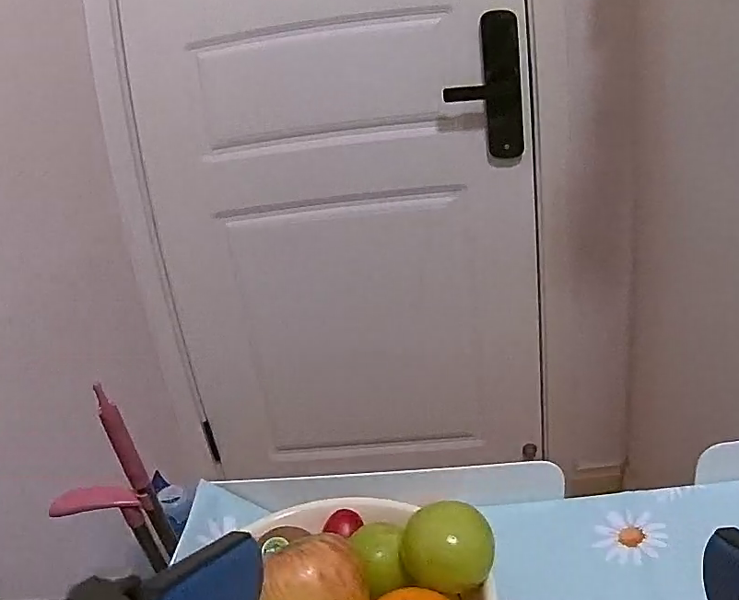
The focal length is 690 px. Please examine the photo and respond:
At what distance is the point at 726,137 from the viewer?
766mm

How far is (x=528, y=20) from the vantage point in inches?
45.48

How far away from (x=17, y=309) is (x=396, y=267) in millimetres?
725

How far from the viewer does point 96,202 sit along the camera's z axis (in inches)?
49.53

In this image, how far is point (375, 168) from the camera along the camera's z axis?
1296 mm

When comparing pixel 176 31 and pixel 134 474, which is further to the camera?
pixel 176 31

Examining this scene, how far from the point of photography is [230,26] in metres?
1.216

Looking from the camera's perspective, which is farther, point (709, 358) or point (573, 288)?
point (573, 288)

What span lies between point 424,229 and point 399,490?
2.916 ft

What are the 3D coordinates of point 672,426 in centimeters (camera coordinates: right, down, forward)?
(53.1, 21.9, 111.3)

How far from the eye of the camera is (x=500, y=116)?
1.215 meters

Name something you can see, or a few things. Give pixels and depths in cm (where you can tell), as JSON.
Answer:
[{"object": "large mottled red-yellow apple", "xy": [309, 592], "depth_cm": 34.3}, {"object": "black lever handle", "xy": [496, 88], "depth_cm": 119.6}, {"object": "fuzzy brown kiwi", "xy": [281, 535]}]

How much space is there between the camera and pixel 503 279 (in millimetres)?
1356

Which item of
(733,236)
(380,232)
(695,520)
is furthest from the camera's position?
(380,232)

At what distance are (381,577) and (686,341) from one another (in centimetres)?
80.2

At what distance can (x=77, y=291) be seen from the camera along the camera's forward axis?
1176 mm

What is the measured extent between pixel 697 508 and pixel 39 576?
3.095 ft

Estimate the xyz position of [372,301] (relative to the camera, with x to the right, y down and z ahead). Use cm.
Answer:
(0.6, 0.3, 140.1)
